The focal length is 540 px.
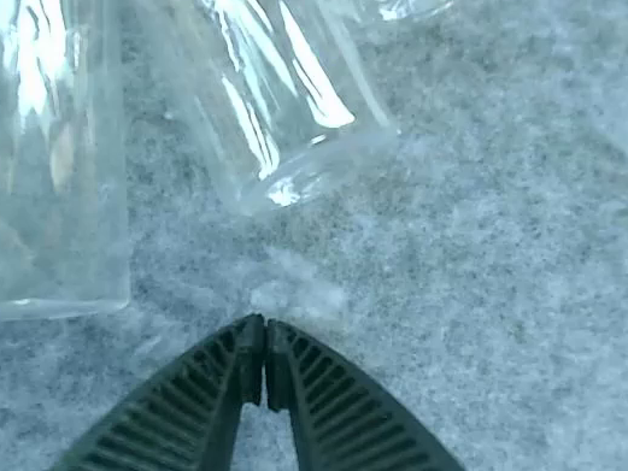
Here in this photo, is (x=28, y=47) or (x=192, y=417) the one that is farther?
(x=28, y=47)

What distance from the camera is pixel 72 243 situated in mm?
140

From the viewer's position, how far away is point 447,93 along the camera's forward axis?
14.2 cm

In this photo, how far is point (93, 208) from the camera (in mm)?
141

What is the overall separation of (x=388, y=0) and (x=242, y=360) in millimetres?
101

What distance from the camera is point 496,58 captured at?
143mm

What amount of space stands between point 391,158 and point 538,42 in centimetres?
4.9

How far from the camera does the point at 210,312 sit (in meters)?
0.137

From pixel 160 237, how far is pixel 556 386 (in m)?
0.104

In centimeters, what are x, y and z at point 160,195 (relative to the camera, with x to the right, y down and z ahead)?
(-4.0, -1.0, 14.1)

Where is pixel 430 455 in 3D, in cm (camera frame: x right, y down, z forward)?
(1.8, 3.5, 8.6)

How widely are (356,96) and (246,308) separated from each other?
0.062m

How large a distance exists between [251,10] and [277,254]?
6.6 centimetres

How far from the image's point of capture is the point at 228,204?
140mm

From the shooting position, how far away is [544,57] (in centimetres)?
14.3

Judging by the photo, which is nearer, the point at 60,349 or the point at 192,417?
the point at 192,417

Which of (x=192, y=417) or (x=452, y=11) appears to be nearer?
(x=192, y=417)

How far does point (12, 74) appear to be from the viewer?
0.147 meters

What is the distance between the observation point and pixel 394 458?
8.6 centimetres

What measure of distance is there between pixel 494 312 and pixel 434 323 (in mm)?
15

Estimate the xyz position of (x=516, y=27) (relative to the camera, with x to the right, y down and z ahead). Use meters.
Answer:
(0.053, -0.055, 0.144)
